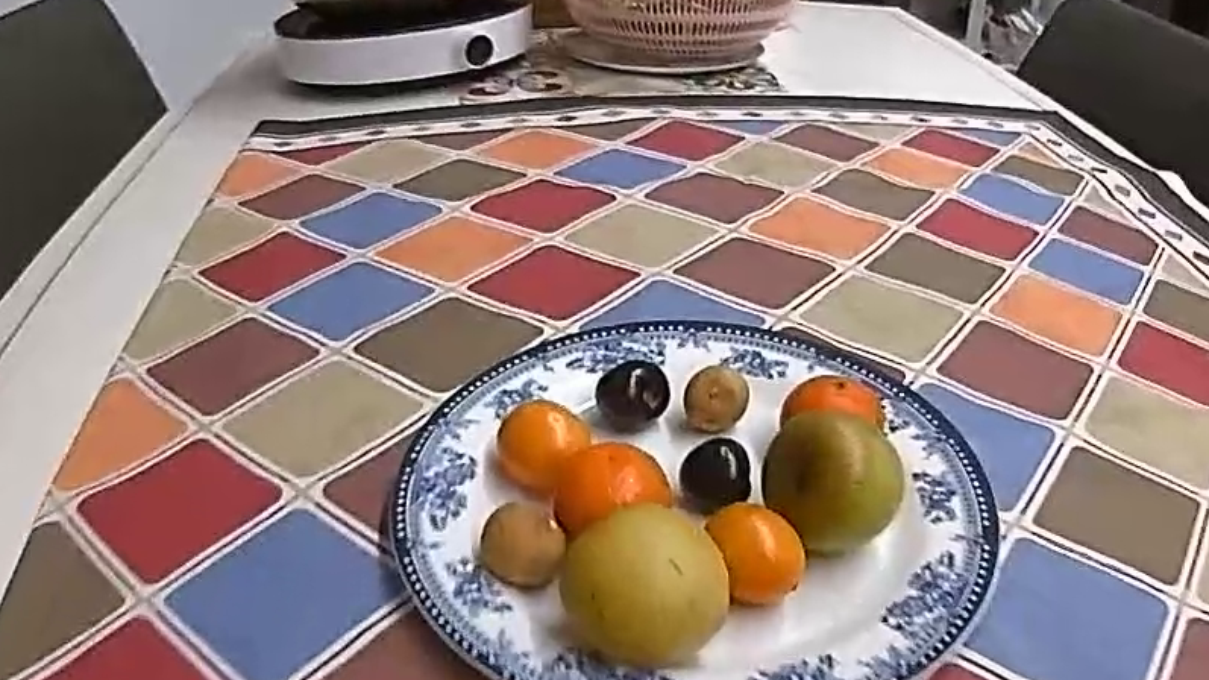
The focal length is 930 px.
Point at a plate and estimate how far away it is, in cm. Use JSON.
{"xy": [871, 615], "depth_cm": 29.2}
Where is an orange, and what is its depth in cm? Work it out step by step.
Pixel: (762, 545)
Edge pixels: (741, 502), (778, 600)
Apparent span = sqrt((778 - 741)^2 + (600 - 502)^2) = 105 px
Actual span: about 3.3 cm
Distance = focal length * actual span / apparent span = 930 * 3.3 / 105 = 29.2 cm
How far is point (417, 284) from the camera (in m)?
0.48
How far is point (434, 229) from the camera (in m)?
0.54
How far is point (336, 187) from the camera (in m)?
0.60
